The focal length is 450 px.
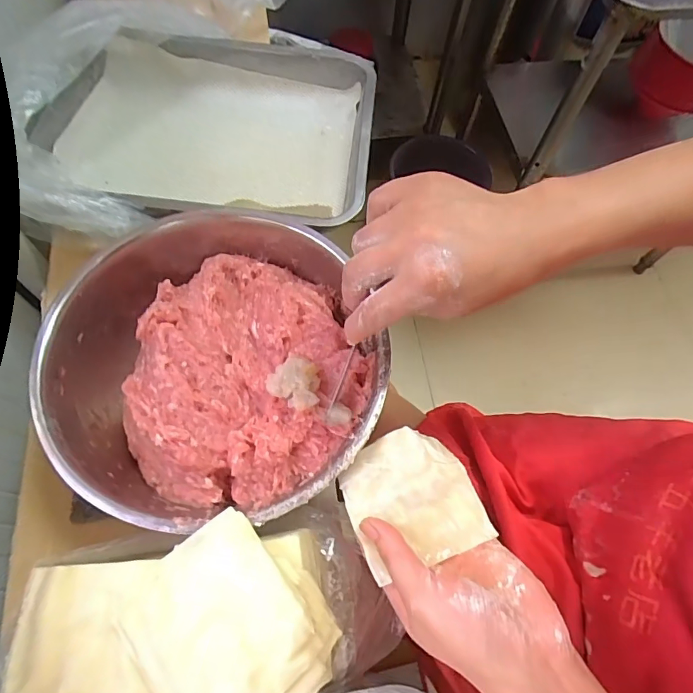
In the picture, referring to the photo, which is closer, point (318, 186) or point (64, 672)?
point (64, 672)

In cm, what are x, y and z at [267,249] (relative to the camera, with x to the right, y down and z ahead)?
(-6.9, -8.4, 39.3)

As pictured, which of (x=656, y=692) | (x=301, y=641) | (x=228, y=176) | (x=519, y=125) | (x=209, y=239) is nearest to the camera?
(x=301, y=641)

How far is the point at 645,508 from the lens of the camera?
13.50 inches

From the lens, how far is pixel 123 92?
0.518 meters

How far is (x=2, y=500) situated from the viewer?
1.360 feet

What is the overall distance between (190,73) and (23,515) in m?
0.490

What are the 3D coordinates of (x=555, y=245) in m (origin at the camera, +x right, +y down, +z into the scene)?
(0.118, -0.057, 0.256)

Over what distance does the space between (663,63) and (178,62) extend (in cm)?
102.8

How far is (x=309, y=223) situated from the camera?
425mm

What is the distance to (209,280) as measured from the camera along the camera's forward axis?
357 millimetres

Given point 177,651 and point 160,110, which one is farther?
point 160,110

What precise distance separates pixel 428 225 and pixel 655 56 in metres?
1.126

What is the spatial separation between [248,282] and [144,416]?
13.6cm

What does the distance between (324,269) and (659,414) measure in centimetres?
138.6

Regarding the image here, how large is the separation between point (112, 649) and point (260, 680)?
88mm

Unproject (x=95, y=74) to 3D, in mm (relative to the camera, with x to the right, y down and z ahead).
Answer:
(-287, -311, 515)

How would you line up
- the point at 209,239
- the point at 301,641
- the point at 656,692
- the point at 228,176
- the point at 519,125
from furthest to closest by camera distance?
1. the point at 519,125
2. the point at 228,176
3. the point at 209,239
4. the point at 656,692
5. the point at 301,641

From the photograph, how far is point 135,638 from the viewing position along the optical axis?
9.99 inches

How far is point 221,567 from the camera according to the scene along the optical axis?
0.263 metres

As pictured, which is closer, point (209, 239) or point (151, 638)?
point (151, 638)

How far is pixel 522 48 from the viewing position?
111.2 centimetres

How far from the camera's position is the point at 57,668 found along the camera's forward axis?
251 mm
